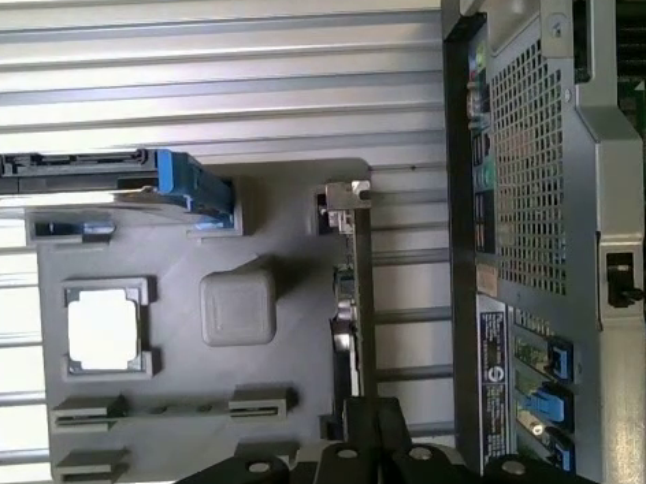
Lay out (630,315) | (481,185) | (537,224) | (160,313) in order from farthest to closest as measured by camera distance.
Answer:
1. (160,313)
2. (481,185)
3. (537,224)
4. (630,315)

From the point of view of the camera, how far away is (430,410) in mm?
362

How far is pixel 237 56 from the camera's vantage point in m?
0.359

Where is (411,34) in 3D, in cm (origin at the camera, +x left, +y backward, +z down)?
(-5.9, -35.8, -13.8)

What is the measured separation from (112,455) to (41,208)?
19.7 cm

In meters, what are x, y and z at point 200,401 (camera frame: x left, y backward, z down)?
(0.080, -0.353, 0.105)

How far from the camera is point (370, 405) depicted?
0.457 ft

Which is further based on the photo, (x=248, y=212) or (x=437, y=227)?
(x=437, y=227)

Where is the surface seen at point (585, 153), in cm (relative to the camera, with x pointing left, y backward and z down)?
(-9.6, -19.6, -3.2)

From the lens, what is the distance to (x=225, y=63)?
35.9cm

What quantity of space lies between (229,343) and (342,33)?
23.4 cm

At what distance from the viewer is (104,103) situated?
0.359 m

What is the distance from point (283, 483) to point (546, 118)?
195 mm

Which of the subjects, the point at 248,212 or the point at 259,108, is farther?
the point at 259,108

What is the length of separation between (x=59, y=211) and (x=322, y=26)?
0.690ft

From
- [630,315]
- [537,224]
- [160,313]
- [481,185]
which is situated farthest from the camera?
[160,313]

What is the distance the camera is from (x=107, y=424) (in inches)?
12.92

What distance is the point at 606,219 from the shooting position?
188 millimetres

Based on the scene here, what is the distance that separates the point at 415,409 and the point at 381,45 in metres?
0.245

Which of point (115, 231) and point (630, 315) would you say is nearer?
point (630, 315)

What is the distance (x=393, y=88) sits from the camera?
360mm

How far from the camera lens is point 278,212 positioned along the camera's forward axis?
355 millimetres
